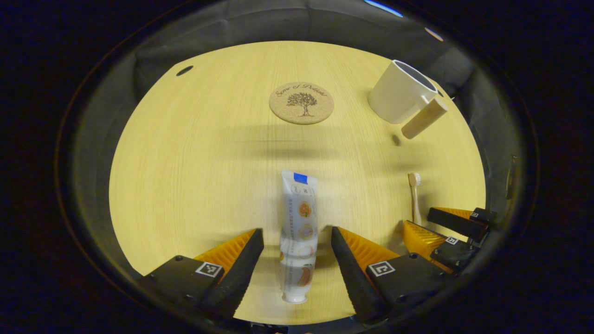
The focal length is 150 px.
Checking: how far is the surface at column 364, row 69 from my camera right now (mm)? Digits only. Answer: 256
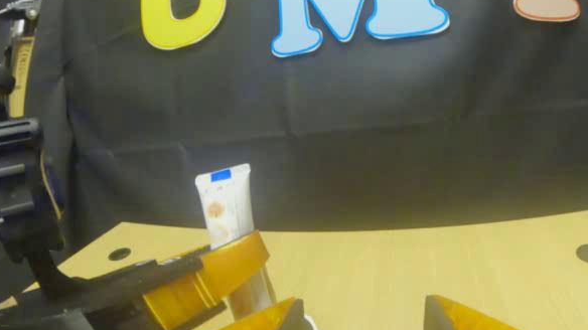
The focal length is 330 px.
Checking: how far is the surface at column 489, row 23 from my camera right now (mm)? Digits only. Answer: 439
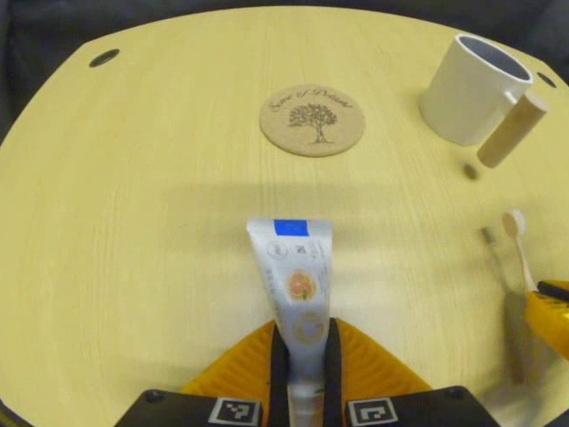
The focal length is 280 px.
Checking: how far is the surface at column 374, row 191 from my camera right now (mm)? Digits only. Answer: 210
